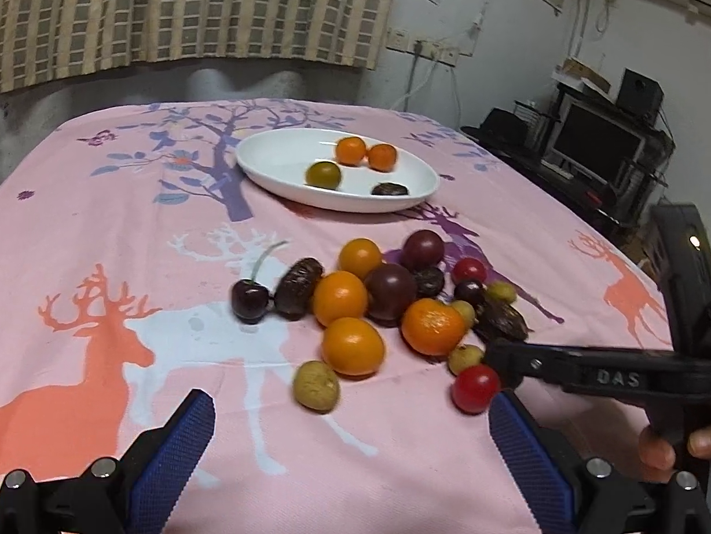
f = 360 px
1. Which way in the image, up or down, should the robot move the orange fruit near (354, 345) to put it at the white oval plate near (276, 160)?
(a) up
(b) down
a
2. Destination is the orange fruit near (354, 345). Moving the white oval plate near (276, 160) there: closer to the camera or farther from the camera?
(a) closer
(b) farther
a
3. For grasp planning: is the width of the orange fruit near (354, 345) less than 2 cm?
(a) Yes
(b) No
b
